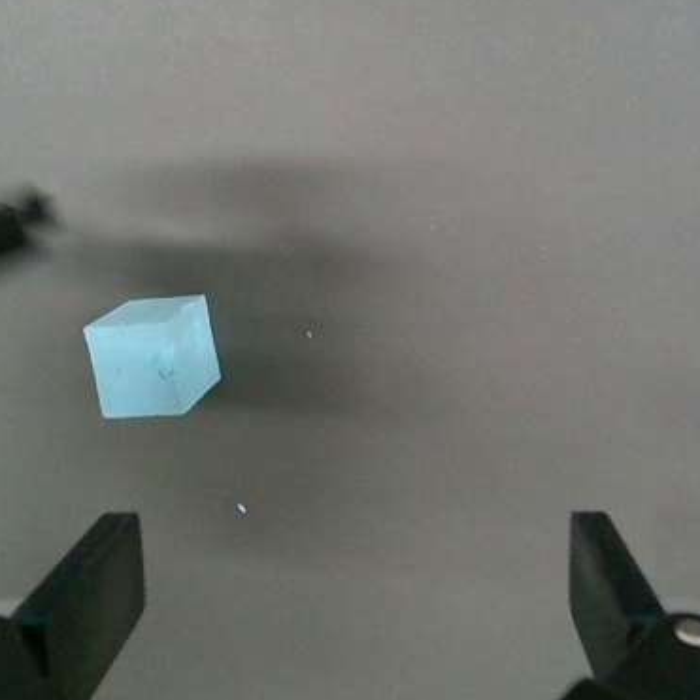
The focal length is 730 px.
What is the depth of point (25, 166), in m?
0.490
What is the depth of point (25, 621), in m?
0.114
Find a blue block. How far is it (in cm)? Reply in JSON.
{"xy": [151, 348], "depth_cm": 45.2}
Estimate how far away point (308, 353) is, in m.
0.495
